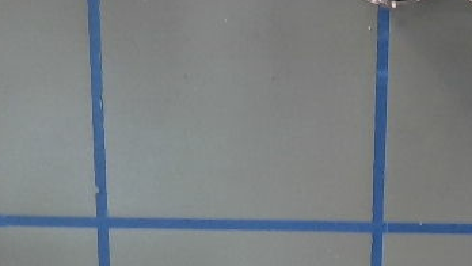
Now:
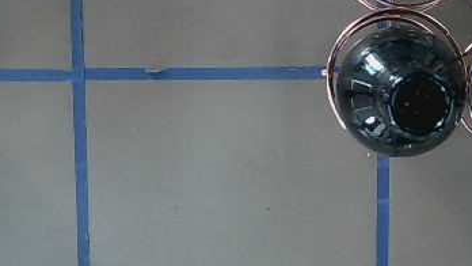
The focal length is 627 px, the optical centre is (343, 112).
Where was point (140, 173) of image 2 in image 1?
[151, 42]
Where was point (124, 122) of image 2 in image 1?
out of view
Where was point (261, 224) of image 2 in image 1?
[266, 93]
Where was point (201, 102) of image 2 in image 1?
out of view
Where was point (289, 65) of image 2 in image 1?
out of view
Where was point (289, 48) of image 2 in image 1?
out of view
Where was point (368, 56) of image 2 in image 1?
out of view
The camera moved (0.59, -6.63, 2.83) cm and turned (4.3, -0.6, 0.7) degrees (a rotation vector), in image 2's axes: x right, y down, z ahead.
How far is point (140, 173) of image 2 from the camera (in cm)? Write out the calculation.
Same point in image 1: (151, 42)
Lens distortion: small
With the camera's turn undone = (151, 42) rotated by (-4.3, 0.6, -0.7) degrees = (159, 92)
Shift in y = 92 - 173 = -81 px
Pixels from centre = 92 - 112 = -20 px
Depth = (focal length * move down - pixels from centre * move ahead) / shift = (627 * (-6.63) - (-20) * 2.83) / (-81) = (-4157.01 - (-56.6)) / (-81) = -4100.41 / (-81) = 50.6 cm
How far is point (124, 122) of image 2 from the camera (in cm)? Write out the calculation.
Same point in image 1: out of view, so can't triangulate
Depth by eye: about 50.5 cm
